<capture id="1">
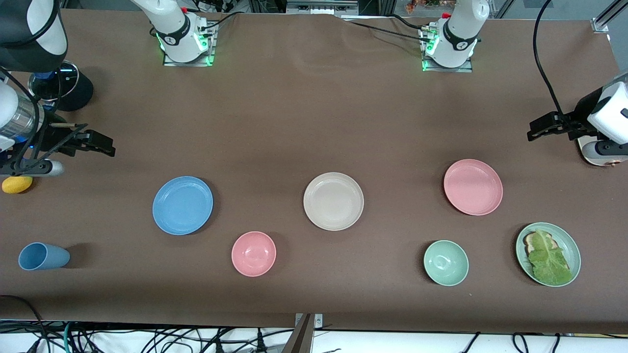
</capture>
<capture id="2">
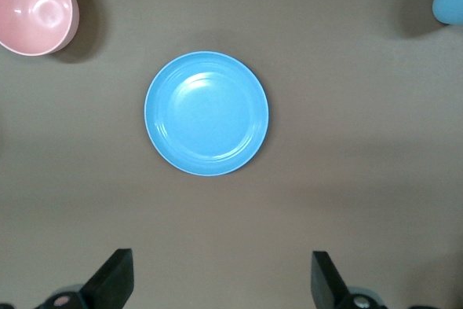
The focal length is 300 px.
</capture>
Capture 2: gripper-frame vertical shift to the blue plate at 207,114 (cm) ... up: 7.4
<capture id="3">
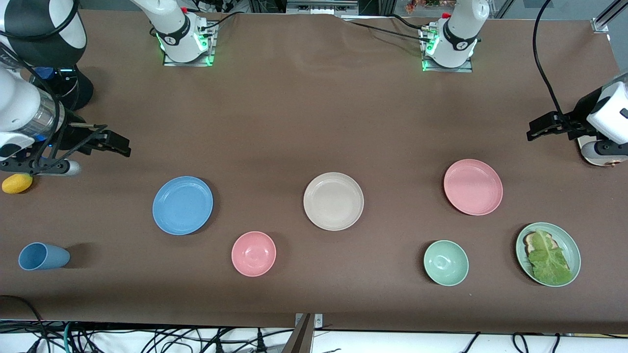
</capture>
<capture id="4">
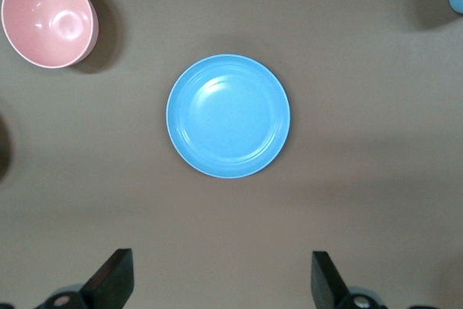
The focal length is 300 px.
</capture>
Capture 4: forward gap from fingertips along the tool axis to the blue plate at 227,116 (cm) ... 35.0
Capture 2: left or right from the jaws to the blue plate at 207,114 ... left
